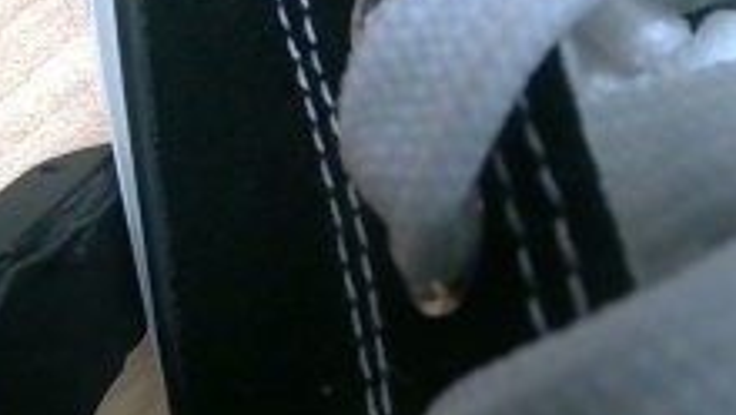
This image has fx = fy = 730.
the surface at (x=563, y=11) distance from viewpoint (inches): 2.1
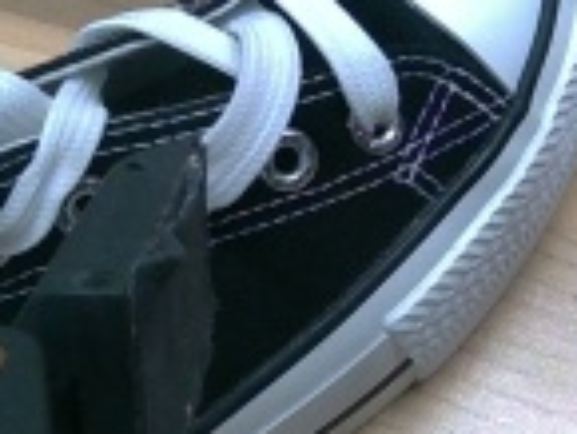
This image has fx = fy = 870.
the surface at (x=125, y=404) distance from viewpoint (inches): 2.9
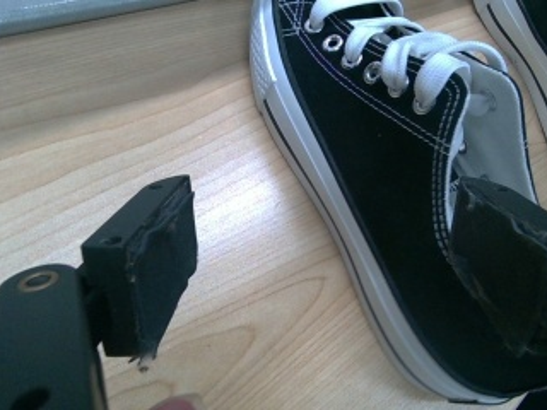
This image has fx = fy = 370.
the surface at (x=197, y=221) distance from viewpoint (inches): 6.8
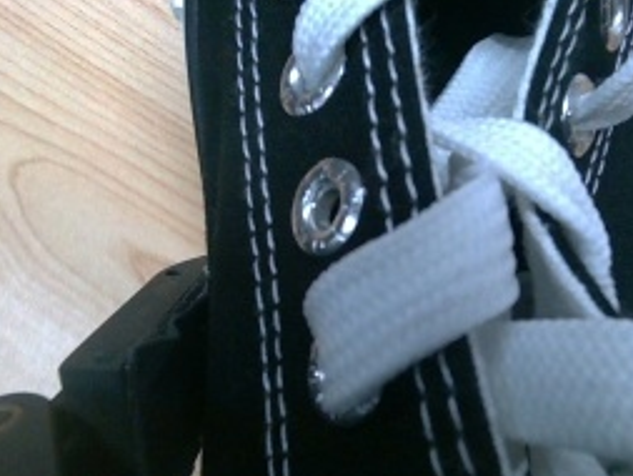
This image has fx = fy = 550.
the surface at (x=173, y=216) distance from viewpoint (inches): 6.0
